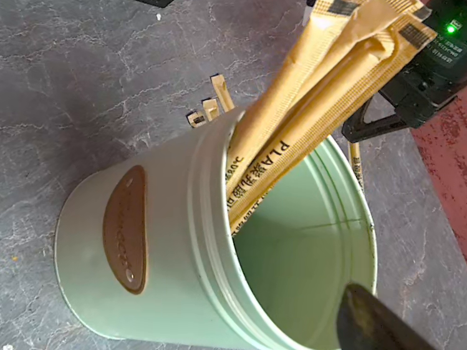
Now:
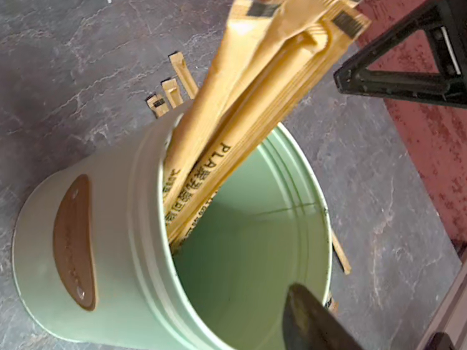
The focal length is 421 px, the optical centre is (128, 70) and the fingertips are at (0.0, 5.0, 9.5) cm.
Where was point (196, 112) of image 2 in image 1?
[264, 104]
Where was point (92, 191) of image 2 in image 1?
[148, 179]
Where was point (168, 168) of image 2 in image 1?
[232, 155]
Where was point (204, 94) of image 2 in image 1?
[277, 84]
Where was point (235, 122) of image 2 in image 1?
[297, 121]
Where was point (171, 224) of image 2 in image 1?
[229, 211]
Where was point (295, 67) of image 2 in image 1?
[360, 71]
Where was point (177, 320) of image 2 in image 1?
[233, 303]
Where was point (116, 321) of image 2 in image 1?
[161, 309]
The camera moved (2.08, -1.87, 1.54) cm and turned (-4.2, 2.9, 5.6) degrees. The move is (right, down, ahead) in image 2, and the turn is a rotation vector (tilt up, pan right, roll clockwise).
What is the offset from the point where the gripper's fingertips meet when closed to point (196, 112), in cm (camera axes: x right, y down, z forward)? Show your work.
Same point in image 1: (264, 104)
Lens distortion: small
Corrected for the turn = (264, 104) rotated by (4.2, -2.9, -5.6) degrees = (242, 61)
Parallax in y = 61 - 112 = -51 px
Pixels from centre = 61 - 70 = -9 px
Depth = (focal length * move down - pixels from centre * move ahead) / parallax = (421 * (-1.87) - (-9) * 1.54) / (-51) = (-787.27 - (-13.86)) / (-51) = -773.41 / (-51) = 15.2 cm
Right of the camera = (x - centre x) * depth / focal length = (196 - 128) * 15.2 / 421 = 2.5 cm
Down from the camera = (y - centre y) * depth / focal length = (112 - 70) * 15.2 / 421 = 1.5 cm
From the fingertips = (right, down, depth) - fingertips = (2.5, 1.5, 15.2) - (0.0, 5.0, 9.5) = (2.5, -3.5, 5.7) cm
Would the fingertips close on that exact spot? no
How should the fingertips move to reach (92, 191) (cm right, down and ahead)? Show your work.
Same point in image 1: (148, 179)
Lens distortion: small
Corrected for the turn = (148, 179) rotated by (4.2, -2.9, -5.6) degrees = (135, 145)
Parallax in y = 145 - 191 = -46 px
Pixels from centre = 145 - 70 = 75 px
Depth = (focal length * move down - pixels from centre * move ahead) / parallax = (421 * (-1.87) - 75 * 1.54) / (-46) = (-787.27 - 115.5) / (-46) = -902.77 / (-46) = 19.6 cm
Right of the camera ~ -1.7 cm
Down from the camera ~ 5.3 cm
From the fingertips = (right, down, depth) - fingertips = (-1.7, 5.3, 19.6) - (0.0, 5.0, 9.5) = (-1.7, 0.3, 10.1) cm
Would the fingertips close on that exact spot? no
